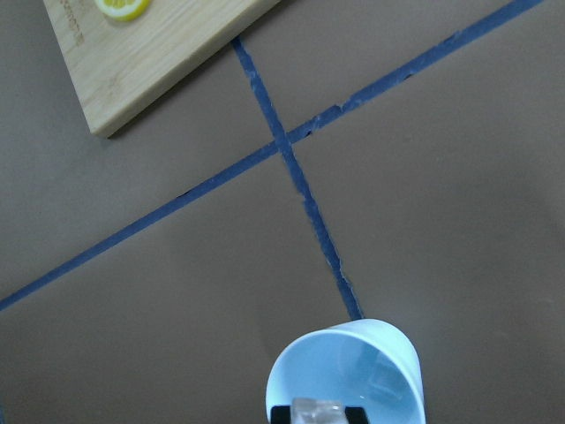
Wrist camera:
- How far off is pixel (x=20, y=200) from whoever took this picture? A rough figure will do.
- 17 inches
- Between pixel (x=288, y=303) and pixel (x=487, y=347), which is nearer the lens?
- Pixel (x=487, y=347)
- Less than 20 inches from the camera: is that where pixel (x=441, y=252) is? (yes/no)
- Yes
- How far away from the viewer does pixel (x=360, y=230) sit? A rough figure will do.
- 11 inches
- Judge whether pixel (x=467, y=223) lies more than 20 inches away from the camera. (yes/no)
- No
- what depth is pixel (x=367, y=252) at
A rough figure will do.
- 11 inches
